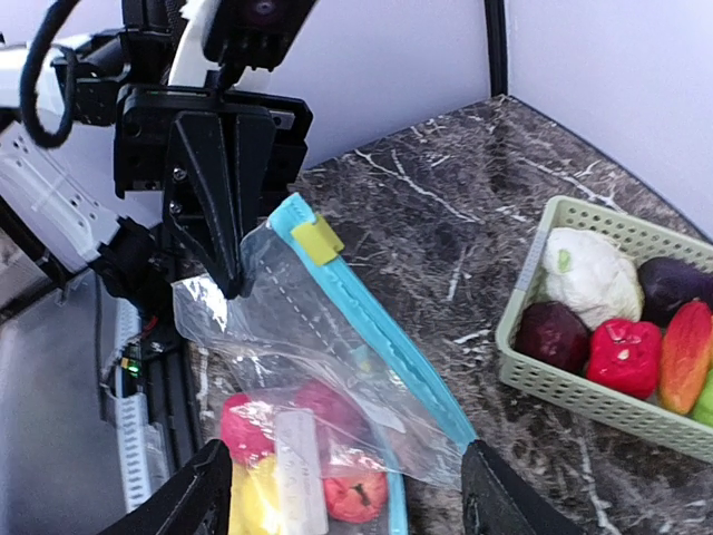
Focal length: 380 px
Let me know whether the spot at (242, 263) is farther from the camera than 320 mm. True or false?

False

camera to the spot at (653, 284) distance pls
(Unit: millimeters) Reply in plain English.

Somewhere near 299 mm.

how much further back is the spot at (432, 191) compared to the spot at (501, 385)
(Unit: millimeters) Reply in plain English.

Just about 201 mm.

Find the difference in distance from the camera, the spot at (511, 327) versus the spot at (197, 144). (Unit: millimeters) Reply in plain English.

152 mm more distance.

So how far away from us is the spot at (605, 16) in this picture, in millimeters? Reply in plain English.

396 mm from the camera.

